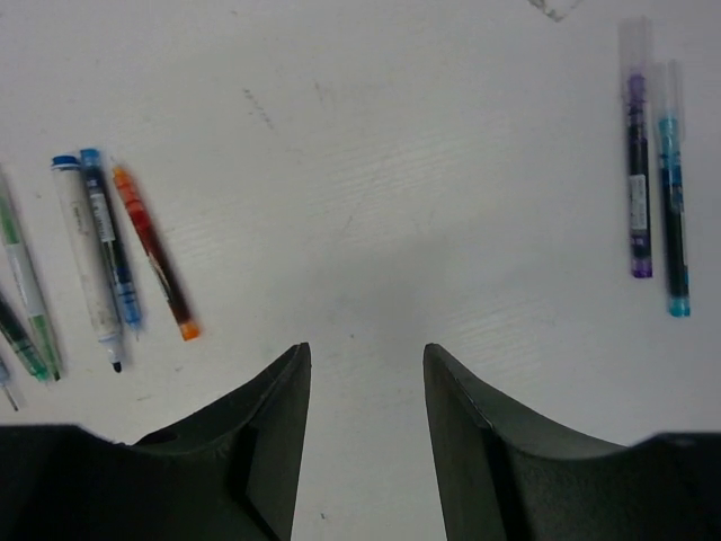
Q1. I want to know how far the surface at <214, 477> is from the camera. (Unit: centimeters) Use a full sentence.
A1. The distance from the camera to the surface at <214, 477> is 5.8 cm.

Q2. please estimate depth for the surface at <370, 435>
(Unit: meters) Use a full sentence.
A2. Relative to the camera, the surface at <370, 435> sits at a depth of 0.283 m.

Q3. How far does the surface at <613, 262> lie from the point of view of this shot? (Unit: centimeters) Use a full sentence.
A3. Seen from the camera, the surface at <613, 262> lies at a depth of 25.8 cm.

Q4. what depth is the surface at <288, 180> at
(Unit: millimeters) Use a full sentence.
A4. The surface at <288, 180> appears at a camera distance of 268 mm.

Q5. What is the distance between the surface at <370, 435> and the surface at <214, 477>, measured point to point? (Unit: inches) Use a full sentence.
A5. The 3D distance between the surface at <370, 435> and the surface at <214, 477> comes to 9.4 in.

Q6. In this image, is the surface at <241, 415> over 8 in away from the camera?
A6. no

